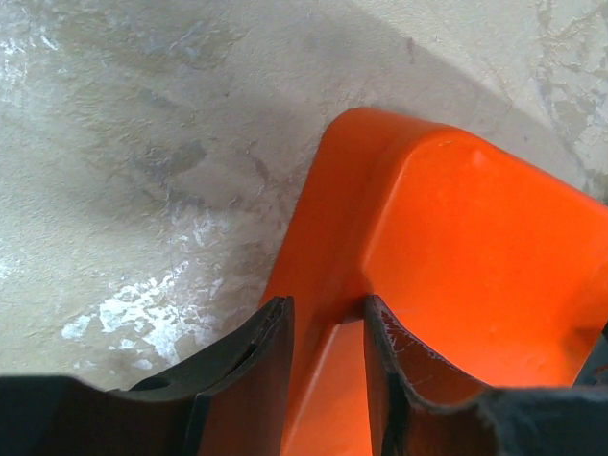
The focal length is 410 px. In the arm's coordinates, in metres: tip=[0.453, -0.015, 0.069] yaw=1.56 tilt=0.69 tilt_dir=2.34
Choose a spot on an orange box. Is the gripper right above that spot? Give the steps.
Orange box: pixel (474, 260)
Where the gripper would land: (327, 304)
Error right in the image ≈ 0.060 m
Error up in the image ≈ 0.008 m
Image right, in the arm's axes = (cos(yaw), sin(yaw)) = (cos(1.56), sin(1.56)) = (0.011, 1.000)
Image up, in the arm's axes = (-sin(yaw), cos(yaw)) = (-1.000, 0.011)
Move = error right × image right + error up × image up = 0.060 × (0.011, 1.000) + 0.008 × (-1.000, 0.011) = (-0.007, 0.060) m
New position = tip + move = (0.453, -0.015) + (-0.007, 0.060) = (0.446, 0.045) m
Length of the move = √((-0.007)² + 0.060²) = 0.060 m
Lined up (within 0.02 m)? 0.060 ≥ 0.02, so no
